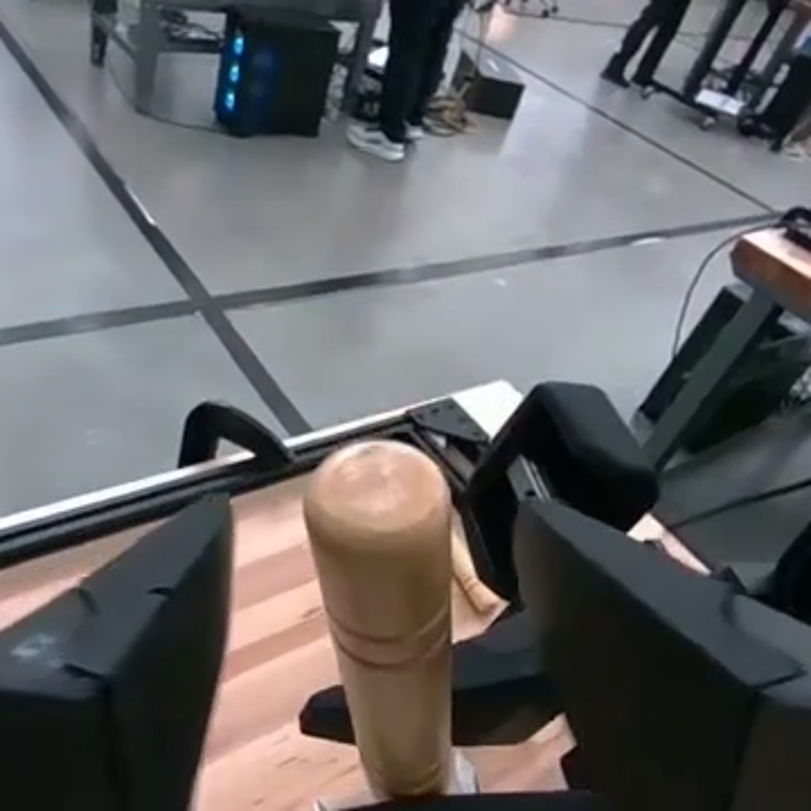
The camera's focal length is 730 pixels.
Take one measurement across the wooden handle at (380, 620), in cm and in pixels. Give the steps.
Actual size: about 1.6 cm
Edges: (330, 620), (449, 620)
Apparent size = 449 - 330 = 119 px
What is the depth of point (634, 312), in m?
2.96
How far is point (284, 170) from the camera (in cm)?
322.1
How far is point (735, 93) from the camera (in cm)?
486.1
